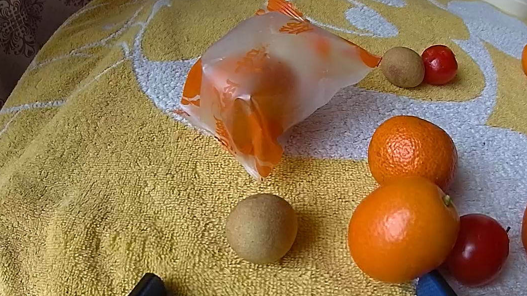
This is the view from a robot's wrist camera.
Which side of the photo is the red tomato at (x=478, y=255) on, right or left?
right
If you edit the photo so the tan round fruit at (x=261, y=226) and the red tomato at (x=478, y=255) trade places, would the tan round fruit at (x=261, y=226) then be on the right or left of the red tomato at (x=478, y=255)?
right
